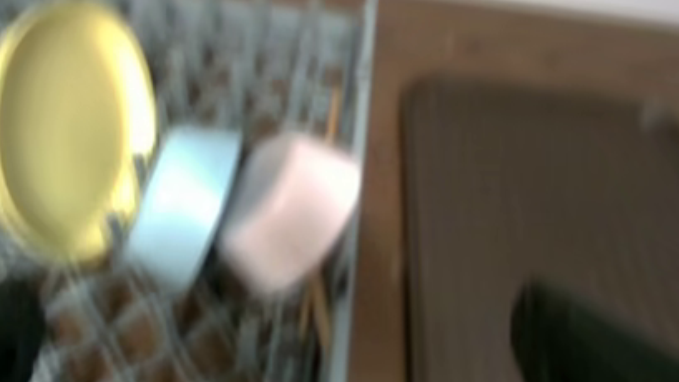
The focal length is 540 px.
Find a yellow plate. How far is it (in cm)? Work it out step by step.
Position in the image: (63, 130)
Edge pixels: (63, 0), (63, 261)
Span in pixels = 261 - 0 = 261 px
Actual span ≈ 17.7 cm
Distance from the camera = focal length * actual span / span in pixels = 540 * 17.7 / 261 = 36.6 cm
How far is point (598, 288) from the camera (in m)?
0.444
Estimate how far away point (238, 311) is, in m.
0.407
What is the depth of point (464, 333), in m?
0.414
